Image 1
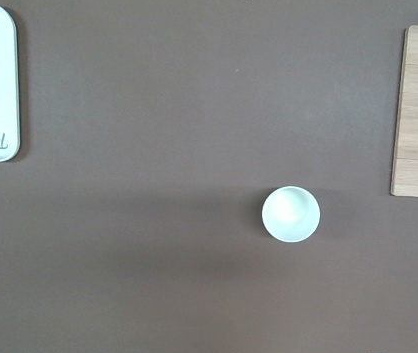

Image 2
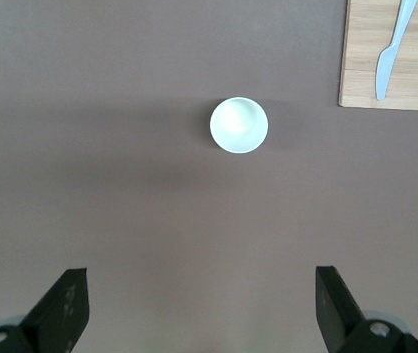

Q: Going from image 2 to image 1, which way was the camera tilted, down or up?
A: up
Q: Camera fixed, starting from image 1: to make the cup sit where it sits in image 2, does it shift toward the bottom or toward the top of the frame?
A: toward the top
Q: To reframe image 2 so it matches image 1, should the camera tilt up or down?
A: up
